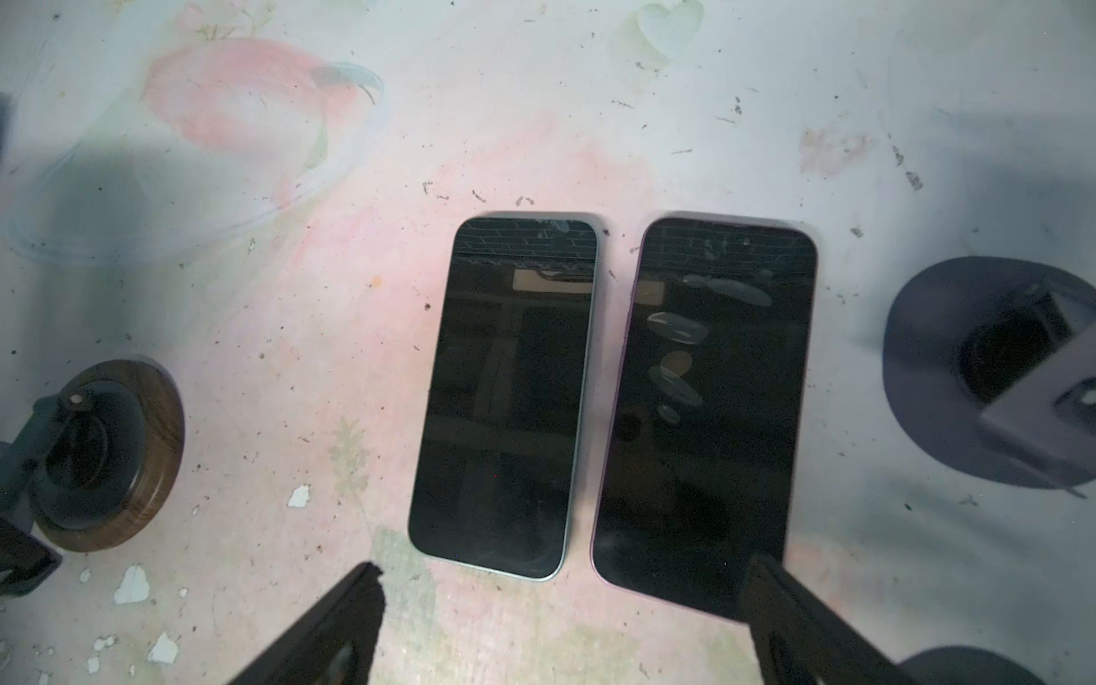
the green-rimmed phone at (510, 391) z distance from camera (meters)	0.172
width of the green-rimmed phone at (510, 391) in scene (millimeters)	69
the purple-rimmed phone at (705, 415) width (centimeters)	7.0
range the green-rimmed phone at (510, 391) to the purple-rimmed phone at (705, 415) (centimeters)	8.3
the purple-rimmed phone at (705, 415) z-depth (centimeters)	15.6
